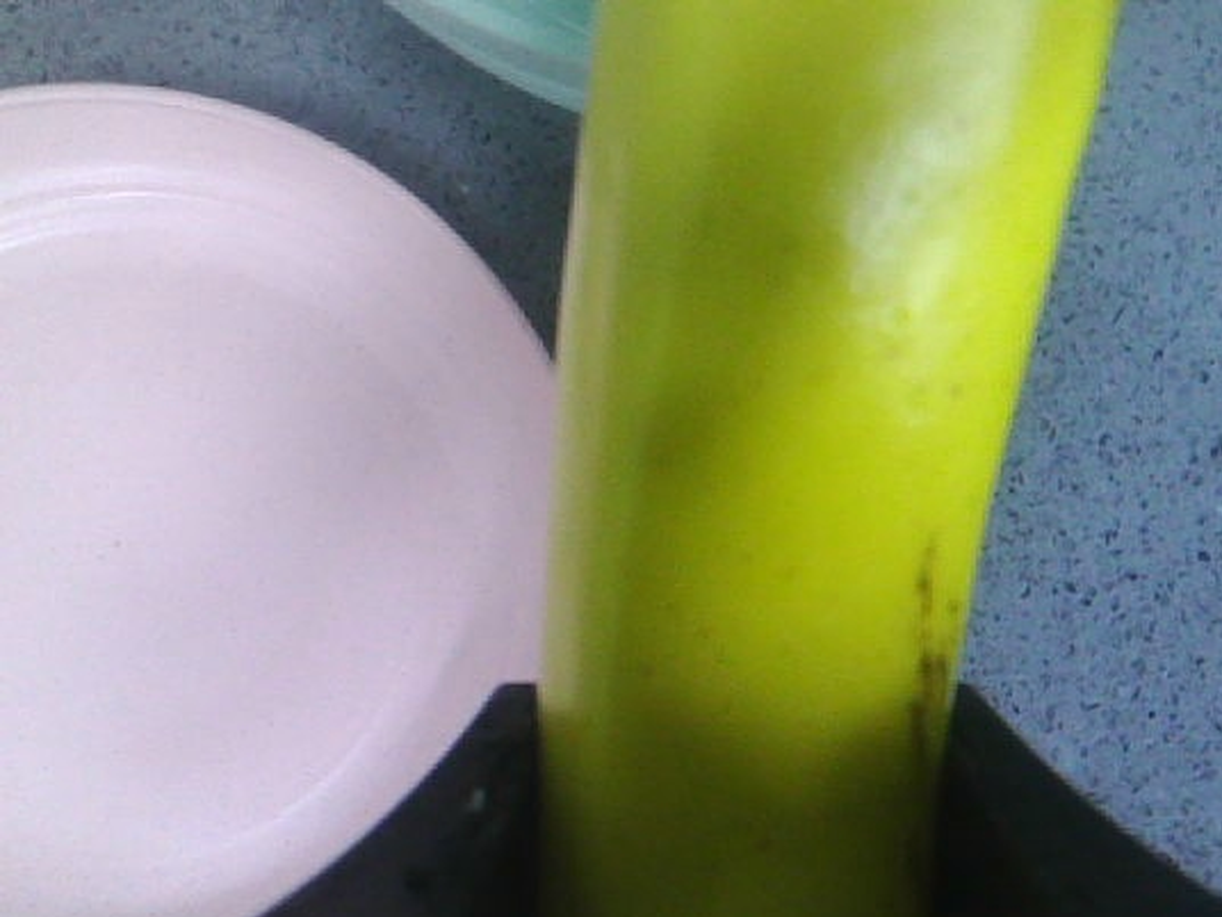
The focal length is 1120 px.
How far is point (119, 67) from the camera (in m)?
0.247
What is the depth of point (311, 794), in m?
0.240
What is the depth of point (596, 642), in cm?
9.2
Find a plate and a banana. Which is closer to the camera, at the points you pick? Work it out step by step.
Plate: at (277, 404), depth ≈ 24.2 cm
Banana: at (824, 195), depth ≈ 8.2 cm
Compare the depths: 8.2 < 24.2
Answer: banana
